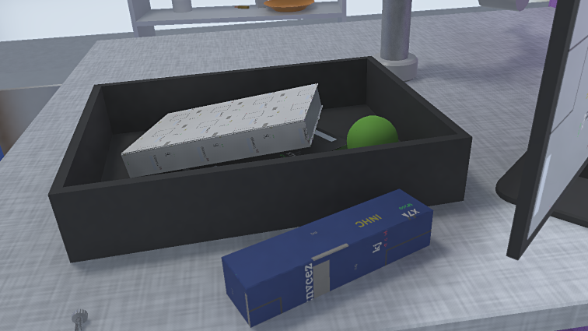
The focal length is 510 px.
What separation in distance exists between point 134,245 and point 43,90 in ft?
4.76

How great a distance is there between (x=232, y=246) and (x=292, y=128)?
138mm

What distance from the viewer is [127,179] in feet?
1.50

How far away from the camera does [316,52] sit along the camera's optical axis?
106.2cm

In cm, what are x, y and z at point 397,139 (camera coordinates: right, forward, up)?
(11.9, 58.6, 3.1)

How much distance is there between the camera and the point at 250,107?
2.057 ft

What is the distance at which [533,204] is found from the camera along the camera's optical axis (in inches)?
12.16

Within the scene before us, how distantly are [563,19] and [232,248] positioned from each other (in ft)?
1.11

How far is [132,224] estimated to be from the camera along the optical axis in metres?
0.47

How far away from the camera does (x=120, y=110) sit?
714mm

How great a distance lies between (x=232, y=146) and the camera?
0.55m

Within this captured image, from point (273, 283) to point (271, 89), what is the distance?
41.2 cm

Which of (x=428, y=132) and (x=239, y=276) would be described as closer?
(x=239, y=276)

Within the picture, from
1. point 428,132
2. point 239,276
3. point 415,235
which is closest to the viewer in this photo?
point 239,276

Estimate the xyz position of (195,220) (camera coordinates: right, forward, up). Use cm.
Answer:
(-9.4, 48.3, -5.3)

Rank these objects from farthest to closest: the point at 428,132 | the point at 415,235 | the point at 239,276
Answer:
the point at 428,132, the point at 415,235, the point at 239,276

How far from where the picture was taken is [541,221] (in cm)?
34.6

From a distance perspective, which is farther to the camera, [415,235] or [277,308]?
[415,235]

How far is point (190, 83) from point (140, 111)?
0.08 meters

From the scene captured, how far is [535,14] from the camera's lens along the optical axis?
128.0cm

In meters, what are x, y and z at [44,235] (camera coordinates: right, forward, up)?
(-0.254, 0.518, -0.071)

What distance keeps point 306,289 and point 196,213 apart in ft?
0.45
